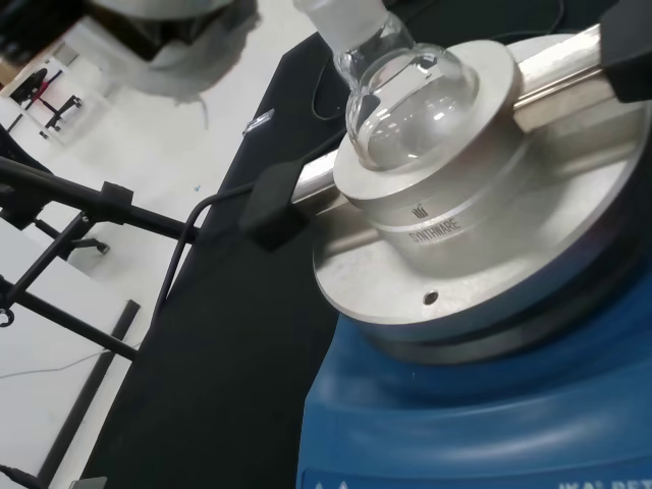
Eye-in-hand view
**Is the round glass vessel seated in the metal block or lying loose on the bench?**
Seated in the metal block

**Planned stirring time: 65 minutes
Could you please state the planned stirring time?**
The planned stirring time is 65 minutes.

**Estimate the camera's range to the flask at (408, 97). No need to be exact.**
~8 inches

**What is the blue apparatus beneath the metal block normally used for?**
Heating and stirring laboratory samples

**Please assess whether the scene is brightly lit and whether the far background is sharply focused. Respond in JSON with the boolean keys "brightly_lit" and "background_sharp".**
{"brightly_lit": true, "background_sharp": false}

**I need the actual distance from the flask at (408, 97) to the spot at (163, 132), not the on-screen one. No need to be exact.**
~132 inches

